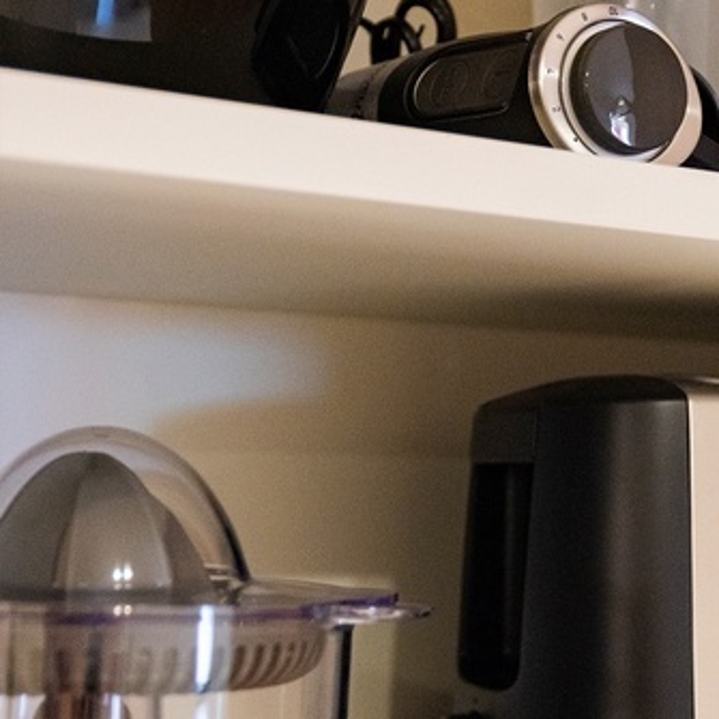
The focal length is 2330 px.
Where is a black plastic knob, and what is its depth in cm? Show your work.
Position in the image: (627, 91)
Edge pixels: (612, 26), (644, 151)
Apparent span = √((644 − 612)² + (151 − 26)²) = 129 px
Physical span ≈ 4.8 cm
Distance from the camera = focal length × physical span ÷ apparent span = 2330 × 4.8 ÷ 129 = 86.7 cm
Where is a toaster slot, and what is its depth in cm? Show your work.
Position in the image: (494, 574)
Edge pixels: (486, 687), (503, 464)
Apparent span = √((503 − 486)² + (687 − 464)²) = 224 px
Physical span ≈ 9.8 cm
Distance from the camera = focal length × physical span ÷ apparent span = 2330 × 9.8 ÷ 224 = 101.9 cm
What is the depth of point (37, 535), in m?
0.84
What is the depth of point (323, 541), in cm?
109.5
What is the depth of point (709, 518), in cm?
93.2
